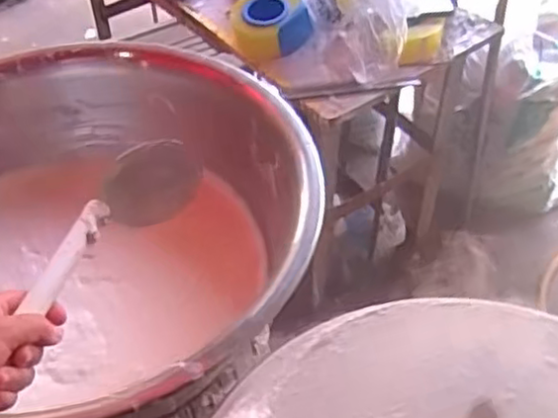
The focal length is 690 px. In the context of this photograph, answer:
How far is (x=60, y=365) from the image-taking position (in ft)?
2.494

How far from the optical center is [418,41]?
3.656ft

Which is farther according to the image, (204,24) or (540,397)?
(204,24)

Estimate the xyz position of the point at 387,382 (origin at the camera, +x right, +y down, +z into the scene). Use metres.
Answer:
(0.074, 0.119, 0.482)

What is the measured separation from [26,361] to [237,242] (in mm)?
461

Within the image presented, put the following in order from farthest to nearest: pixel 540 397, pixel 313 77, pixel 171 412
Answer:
1. pixel 313 77
2. pixel 171 412
3. pixel 540 397

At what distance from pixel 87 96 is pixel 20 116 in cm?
9.8

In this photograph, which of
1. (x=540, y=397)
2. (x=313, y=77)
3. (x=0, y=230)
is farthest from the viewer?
(x=313, y=77)

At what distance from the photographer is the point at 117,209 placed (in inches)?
24.78

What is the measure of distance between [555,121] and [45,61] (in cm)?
106.0

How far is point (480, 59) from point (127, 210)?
3.233ft

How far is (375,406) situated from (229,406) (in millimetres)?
99

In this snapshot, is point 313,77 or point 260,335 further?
point 313,77

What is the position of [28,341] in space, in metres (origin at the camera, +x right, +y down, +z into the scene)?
(-0.177, 0.093, 0.482)

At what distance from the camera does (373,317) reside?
0.523 metres

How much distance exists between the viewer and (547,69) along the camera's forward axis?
1.437 meters

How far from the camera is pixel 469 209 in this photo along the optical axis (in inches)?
66.21

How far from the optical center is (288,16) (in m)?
1.113

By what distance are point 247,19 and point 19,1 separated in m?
1.739

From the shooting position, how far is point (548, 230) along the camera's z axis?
5.874 ft

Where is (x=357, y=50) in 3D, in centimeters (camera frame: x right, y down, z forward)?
(11.8, -23.9, 105.3)

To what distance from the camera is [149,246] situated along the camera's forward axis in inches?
35.66

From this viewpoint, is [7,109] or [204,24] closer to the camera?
[7,109]
